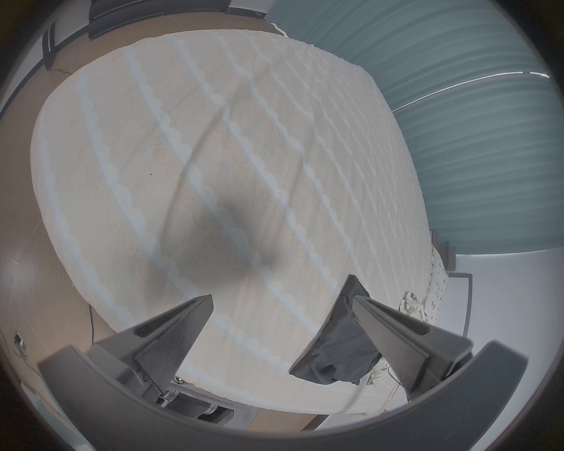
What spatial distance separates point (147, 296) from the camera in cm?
10.9

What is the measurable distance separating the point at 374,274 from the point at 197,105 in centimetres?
47.1

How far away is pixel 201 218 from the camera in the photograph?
0.14 metres

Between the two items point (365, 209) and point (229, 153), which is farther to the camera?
point (365, 209)

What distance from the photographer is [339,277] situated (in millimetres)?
255

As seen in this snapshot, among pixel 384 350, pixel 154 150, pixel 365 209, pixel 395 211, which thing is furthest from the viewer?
pixel 395 211

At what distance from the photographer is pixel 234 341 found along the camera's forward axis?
151mm

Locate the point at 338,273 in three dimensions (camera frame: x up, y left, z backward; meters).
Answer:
(-0.085, -0.101, -0.253)

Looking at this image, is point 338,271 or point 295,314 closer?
point 295,314

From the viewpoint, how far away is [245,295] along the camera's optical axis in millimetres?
164

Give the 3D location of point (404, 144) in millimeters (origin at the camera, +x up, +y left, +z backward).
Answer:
(532, -808, -748)

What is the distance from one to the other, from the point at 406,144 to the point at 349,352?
3.960 feet

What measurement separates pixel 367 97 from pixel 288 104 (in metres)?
0.57

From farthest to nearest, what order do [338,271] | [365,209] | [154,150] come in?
[365,209] → [338,271] → [154,150]

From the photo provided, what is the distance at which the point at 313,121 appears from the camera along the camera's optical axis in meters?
0.25

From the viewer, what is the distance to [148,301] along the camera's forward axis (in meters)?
0.11

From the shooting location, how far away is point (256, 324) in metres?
0.17

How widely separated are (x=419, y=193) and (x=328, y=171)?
106.8 cm

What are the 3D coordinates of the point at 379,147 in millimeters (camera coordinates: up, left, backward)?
(260, -328, -421)

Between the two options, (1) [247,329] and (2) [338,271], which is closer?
(1) [247,329]

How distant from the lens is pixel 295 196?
21.2cm

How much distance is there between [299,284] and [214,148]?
20.6 centimetres

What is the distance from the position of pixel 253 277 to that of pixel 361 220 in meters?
0.26
